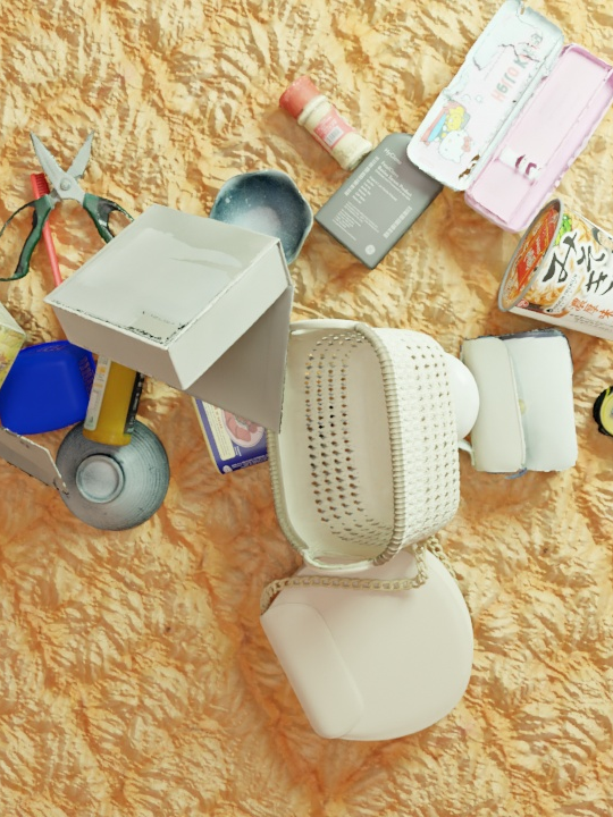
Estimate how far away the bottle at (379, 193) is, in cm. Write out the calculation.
Edge pixels: (411, 135), (327, 231)
True size ≈ 13.5 cm
Size in the image = √((411 − 327)² + (231 − 135)²) = 128 px
Focal length ≈ 1040 px
Depth = focal length × true size / size in the image = 1040 × 13.5 / 128 = 109.7 cm
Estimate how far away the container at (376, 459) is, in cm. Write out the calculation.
Edge pixels: (351, 320), (351, 569)
True size ≈ 25.0 cm
Size in the image = 569 − 320 = 249 px
Depth = focal length × true size / size in the image = 1040 × 25.0 / 249 = 104.4 cm
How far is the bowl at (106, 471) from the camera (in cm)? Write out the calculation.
Edge pixels: (56, 466), (169, 466)
True size ≈ 12.7 cm
Size in the image = 169 − 56 = 113 px
Depth = focal length × true size / size in the image = 1040 × 12.7 / 113 = 116.9 cm
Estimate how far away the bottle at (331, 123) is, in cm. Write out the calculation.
Edge pixels: (288, 86), (361, 161)
True size ≈ 11.1 cm
Size in the image = √((361 − 288)² + (161 − 86)²) = 105 px
Depth = focal length × true size / size in the image = 1040 × 11.1 / 105 = 109.9 cm
